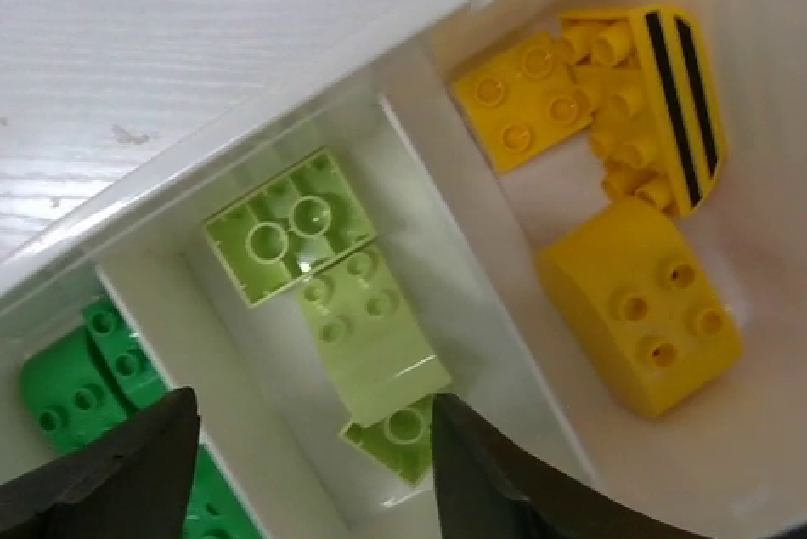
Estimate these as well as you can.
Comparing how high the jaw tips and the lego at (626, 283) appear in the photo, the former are lower.
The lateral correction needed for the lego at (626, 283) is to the right.
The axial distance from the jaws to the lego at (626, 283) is 5 centimetres.
